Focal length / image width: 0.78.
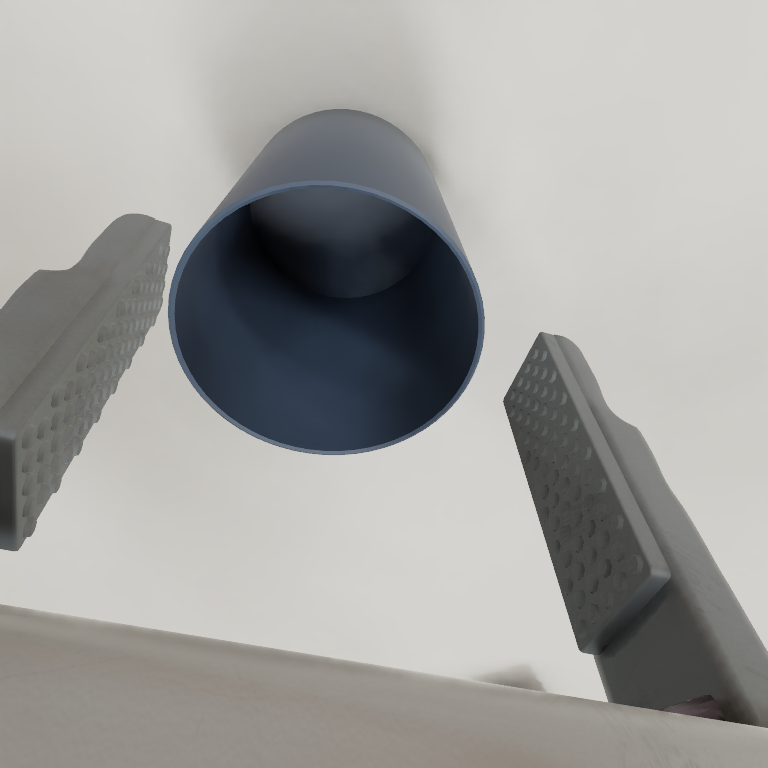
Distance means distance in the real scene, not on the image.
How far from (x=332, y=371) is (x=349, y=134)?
0.310 feet

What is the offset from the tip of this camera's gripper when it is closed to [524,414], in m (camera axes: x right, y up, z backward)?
(0.040, -0.024, 0.003)

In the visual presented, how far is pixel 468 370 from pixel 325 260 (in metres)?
0.124

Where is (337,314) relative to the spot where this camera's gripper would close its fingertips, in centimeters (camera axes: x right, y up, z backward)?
(-1.6, 1.7, -15.2)

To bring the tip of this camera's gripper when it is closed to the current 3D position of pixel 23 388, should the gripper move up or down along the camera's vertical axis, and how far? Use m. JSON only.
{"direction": "down", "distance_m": 0.017}

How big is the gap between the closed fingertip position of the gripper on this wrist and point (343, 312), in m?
0.155

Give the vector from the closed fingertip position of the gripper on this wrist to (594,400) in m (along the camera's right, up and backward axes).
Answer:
(0.050, -0.020, 0.022)

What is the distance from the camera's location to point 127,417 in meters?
0.364

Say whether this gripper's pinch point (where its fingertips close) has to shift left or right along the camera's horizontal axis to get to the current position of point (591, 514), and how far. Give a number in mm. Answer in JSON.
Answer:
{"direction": "right", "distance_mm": 43}

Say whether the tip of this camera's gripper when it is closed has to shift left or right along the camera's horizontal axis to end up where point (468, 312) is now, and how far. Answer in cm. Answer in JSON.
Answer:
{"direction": "right", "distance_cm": 3.6}

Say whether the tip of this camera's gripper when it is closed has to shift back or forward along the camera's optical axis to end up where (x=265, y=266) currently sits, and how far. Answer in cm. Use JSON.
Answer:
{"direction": "forward", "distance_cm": 14.6}

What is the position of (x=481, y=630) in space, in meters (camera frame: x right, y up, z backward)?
(0.079, -0.200, -0.494)

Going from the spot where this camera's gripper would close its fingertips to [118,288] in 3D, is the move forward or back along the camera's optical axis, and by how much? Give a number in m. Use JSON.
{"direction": "back", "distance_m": 0.043}

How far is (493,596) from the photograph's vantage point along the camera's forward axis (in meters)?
0.469

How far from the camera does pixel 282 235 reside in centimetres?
29.1

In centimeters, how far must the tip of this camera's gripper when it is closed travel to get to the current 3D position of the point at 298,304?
15.3

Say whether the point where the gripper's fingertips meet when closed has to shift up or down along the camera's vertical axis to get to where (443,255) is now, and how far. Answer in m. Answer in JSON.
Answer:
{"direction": "up", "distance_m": 0.038}

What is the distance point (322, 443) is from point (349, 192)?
0.122 meters

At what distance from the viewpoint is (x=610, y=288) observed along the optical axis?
319 millimetres

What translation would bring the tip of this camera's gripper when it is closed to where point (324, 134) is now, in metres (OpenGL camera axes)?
(-0.014, 0.073, -0.073)
